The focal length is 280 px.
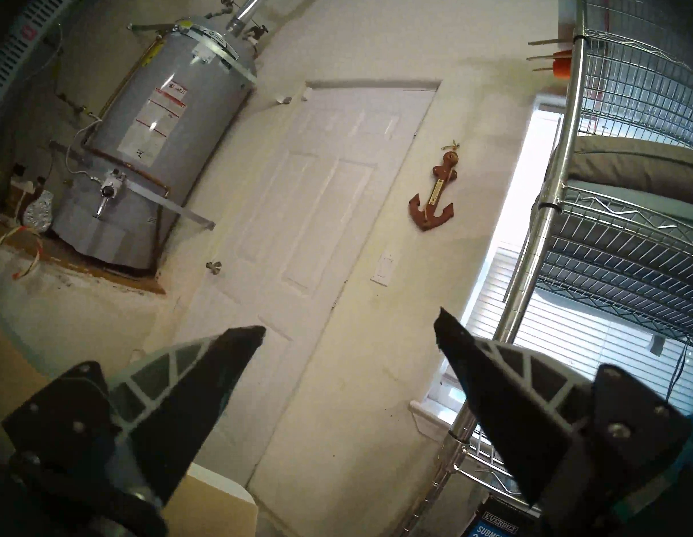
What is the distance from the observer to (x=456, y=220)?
913 millimetres

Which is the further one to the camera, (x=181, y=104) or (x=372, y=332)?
(x=181, y=104)

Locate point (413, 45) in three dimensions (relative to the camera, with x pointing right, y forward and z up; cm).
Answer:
(34.5, 125.7, 114.5)

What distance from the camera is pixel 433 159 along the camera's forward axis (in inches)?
40.21

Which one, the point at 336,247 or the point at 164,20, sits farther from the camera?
the point at 164,20

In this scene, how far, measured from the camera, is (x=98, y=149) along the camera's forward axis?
1161 mm

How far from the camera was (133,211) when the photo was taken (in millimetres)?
1291

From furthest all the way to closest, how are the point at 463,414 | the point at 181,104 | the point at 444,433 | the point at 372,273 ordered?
the point at 181,104, the point at 372,273, the point at 444,433, the point at 463,414

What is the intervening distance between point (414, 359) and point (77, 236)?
1.591 meters

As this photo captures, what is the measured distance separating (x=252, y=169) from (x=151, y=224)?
0.628m

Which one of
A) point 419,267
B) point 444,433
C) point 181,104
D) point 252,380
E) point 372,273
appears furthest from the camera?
point 181,104

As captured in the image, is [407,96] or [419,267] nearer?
[419,267]

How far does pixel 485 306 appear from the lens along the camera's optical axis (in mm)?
850

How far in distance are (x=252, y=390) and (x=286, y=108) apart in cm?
150.8

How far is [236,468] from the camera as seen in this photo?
1039mm

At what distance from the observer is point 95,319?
3.931 ft

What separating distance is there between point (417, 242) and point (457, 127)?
0.496 metres

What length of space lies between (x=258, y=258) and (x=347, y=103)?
924 millimetres

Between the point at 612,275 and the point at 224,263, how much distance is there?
1.507m

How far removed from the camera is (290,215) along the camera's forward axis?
1.315 meters

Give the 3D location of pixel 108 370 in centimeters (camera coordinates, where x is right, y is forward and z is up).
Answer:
(-130.0, 132.0, -56.8)

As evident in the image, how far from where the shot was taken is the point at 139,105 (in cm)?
120.1

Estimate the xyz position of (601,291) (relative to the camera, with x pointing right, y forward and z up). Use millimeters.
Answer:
(588, 553, -59)
